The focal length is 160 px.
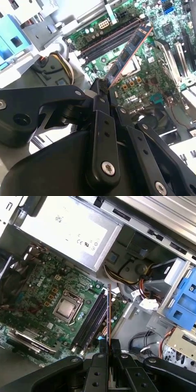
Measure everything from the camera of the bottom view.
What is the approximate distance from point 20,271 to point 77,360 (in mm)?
236

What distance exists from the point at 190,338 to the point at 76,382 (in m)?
0.20

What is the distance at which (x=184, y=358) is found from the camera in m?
0.33

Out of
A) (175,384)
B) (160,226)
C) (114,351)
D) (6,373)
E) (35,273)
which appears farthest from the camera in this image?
(35,273)

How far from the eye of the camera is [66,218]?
23.3cm

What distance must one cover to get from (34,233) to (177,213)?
0.20 meters

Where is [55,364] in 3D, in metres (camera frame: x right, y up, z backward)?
(-0.027, -0.045, -0.101)

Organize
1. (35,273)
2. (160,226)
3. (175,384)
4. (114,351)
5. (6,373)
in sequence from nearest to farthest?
(175,384), (114,351), (160,226), (6,373), (35,273)

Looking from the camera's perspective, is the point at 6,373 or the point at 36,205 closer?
the point at 36,205

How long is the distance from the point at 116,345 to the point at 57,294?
25.4 cm

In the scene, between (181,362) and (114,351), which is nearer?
(114,351)

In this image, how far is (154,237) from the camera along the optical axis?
22.7 centimetres

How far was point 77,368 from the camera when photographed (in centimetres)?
10.3

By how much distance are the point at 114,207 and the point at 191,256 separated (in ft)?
0.42

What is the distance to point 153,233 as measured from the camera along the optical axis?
0.739 feet

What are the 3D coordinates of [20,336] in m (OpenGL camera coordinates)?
(-0.152, -0.084, -0.312)

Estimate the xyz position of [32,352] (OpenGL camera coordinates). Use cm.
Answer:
(-15.6, -14.0, -38.0)

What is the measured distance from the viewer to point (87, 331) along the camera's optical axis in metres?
0.38

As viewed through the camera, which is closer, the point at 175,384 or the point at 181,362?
the point at 175,384

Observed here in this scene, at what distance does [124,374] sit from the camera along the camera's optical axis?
0.10 meters

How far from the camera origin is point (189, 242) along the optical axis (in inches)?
8.74

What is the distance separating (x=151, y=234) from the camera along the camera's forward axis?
0.737 ft

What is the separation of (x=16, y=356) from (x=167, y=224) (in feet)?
1.34
